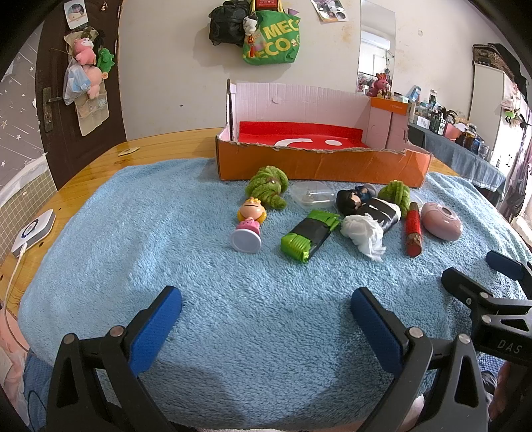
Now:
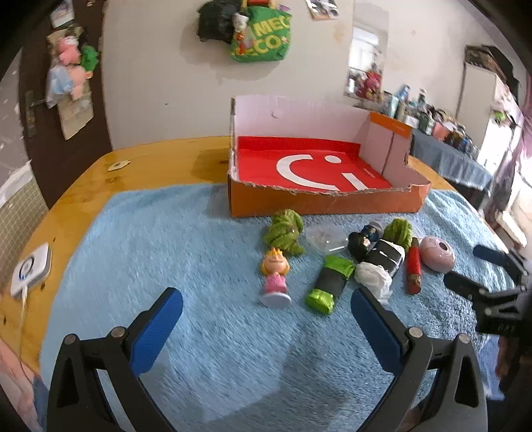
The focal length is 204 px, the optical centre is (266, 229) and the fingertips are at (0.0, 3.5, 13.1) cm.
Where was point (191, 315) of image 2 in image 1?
[159, 255]
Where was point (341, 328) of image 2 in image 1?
[320, 280]
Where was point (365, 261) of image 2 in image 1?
[353, 214]
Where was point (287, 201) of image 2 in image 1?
[272, 161]
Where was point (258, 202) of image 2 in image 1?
[244, 162]
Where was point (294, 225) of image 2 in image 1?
[276, 178]
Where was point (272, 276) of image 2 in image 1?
[245, 220]
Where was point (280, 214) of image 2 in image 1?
[262, 168]
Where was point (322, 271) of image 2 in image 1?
[302, 221]
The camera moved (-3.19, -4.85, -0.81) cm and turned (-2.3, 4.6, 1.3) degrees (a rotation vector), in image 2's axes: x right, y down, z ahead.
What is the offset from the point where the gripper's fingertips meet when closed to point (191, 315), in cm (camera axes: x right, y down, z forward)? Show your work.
Match in image 1: (159, 255)
Lens distortion: too large to triangulate
Estimated depth ≈ 13.6 cm
Right of the camera ≈ -5.6 cm
Down from the camera ≈ 6.4 cm
From the fingertips = (right, down, depth) - fingertips = (-5.6, 6.4, 13.6) - (0.0, 3.5, 13.1) = (-5.6, 2.9, 0.5) cm
If I closed now, would that point be between the fingertips? no
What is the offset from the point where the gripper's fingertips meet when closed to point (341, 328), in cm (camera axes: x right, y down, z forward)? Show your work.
Match in image 1: (320, 280)
Lens distortion: too large to triangulate
Estimated depth ≈ 13.4 cm
Right of the camera ≈ 5.7 cm
Down from the camera ≈ 7.4 cm
From the fingertips = (right, down, depth) - fingertips = (5.7, 7.4, 13.4) - (0.0, 3.5, 13.1) = (5.7, 3.9, 0.3) cm
If I closed now, would that point be between the fingertips? no
